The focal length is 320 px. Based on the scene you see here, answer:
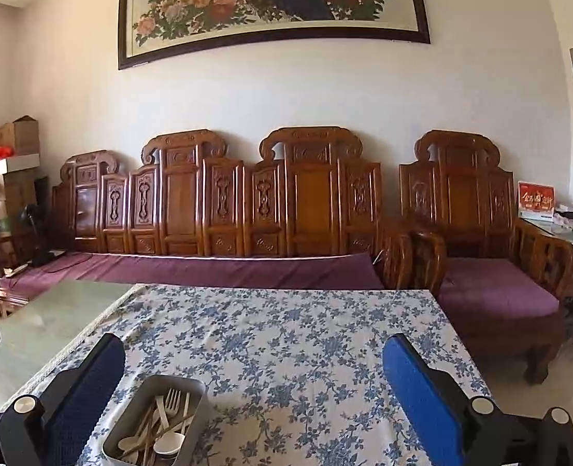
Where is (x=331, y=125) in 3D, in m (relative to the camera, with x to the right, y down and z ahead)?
(0.242, -0.553, 1.584)

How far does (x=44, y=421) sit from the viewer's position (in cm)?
5.5

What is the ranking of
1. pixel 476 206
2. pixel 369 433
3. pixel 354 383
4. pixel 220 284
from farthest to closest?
pixel 476 206, pixel 220 284, pixel 354 383, pixel 369 433

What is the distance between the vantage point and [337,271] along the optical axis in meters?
1.378

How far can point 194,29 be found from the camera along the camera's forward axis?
4.910ft

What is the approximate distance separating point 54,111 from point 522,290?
9.576ft

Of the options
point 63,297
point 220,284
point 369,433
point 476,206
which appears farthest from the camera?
point 476,206

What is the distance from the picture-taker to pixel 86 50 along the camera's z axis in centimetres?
158.4

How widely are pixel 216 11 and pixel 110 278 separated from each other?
1.552 meters

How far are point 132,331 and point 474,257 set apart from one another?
1.599m

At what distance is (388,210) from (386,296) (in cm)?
81.0

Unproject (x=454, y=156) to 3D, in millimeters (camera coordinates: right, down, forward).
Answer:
(894, -407, 1489)

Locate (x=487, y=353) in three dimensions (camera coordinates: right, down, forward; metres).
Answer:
(0.779, 0.436, 0.975)

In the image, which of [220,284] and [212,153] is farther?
[212,153]

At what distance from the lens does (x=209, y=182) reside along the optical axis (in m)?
1.658

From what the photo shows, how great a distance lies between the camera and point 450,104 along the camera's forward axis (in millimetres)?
1465

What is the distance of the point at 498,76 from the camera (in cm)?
137.1

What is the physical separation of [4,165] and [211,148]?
1.393 meters

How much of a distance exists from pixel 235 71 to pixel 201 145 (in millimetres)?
453

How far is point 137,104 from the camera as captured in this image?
1.657 meters

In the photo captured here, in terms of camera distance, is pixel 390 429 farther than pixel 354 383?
No

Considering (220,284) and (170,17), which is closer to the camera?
(220,284)

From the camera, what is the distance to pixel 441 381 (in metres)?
0.084
